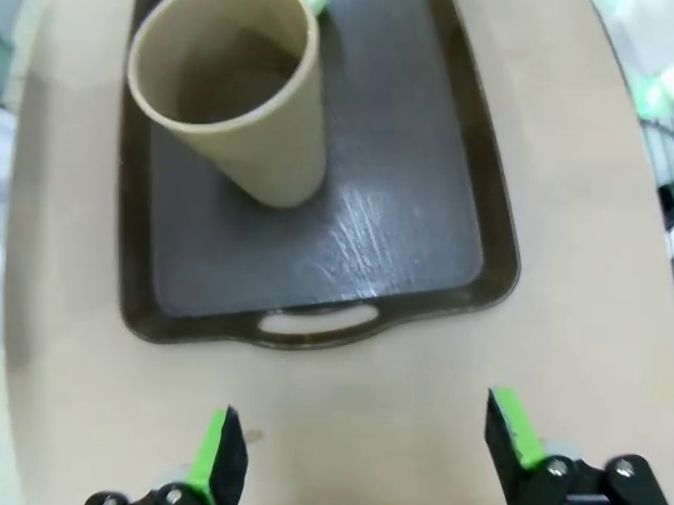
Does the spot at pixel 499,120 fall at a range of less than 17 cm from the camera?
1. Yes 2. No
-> 2
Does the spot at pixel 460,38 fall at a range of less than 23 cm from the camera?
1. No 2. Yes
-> 1
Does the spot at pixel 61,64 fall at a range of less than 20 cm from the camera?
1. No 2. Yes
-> 1
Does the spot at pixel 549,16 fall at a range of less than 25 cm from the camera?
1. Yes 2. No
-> 2
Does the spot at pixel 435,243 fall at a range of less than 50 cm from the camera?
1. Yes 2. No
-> 1
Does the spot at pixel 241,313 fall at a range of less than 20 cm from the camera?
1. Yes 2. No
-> 2
